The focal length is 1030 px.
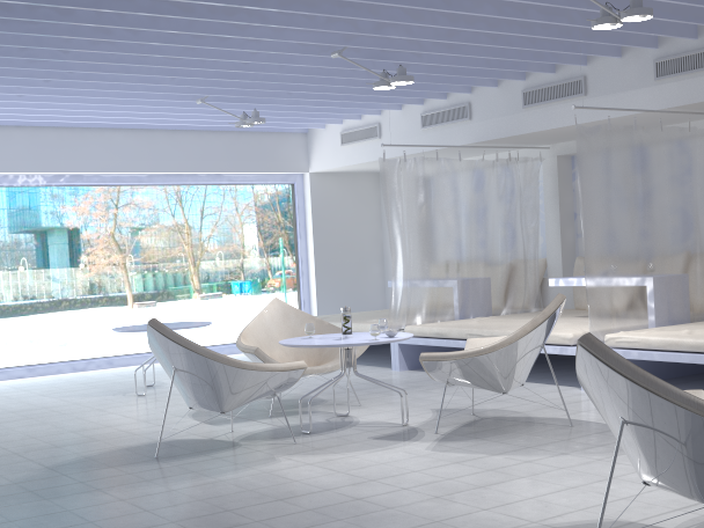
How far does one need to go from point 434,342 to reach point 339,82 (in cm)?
231

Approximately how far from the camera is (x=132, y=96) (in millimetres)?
8716

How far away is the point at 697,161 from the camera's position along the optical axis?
7.89 m

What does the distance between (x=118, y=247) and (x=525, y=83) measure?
18.6 feet

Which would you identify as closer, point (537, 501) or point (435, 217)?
point (537, 501)

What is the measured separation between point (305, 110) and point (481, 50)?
281cm

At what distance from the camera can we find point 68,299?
1199 cm

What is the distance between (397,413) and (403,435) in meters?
0.79

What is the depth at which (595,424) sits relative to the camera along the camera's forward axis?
5838 mm

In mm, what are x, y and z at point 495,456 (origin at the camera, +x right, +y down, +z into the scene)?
(711, 959, 5089)

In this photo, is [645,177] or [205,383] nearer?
[205,383]

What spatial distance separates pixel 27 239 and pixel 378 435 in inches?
282

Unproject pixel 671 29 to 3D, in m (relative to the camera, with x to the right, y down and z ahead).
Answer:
(2.25, -1.65, 7.31)

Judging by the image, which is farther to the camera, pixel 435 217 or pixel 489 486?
pixel 435 217

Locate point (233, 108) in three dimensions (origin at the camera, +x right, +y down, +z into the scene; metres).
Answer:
(-1.11, -1.46, 9.66)

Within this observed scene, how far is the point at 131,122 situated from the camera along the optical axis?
33.4 ft

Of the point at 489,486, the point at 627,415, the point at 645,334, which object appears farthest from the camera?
the point at 645,334

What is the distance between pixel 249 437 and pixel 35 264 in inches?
259

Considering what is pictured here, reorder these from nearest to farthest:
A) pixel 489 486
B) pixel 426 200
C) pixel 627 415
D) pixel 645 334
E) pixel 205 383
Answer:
1. pixel 627 415
2. pixel 489 486
3. pixel 205 383
4. pixel 645 334
5. pixel 426 200

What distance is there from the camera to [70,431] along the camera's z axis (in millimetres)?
6594

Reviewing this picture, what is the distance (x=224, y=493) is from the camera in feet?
15.1

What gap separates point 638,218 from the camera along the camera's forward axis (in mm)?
7476

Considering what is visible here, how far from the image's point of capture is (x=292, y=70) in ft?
26.2
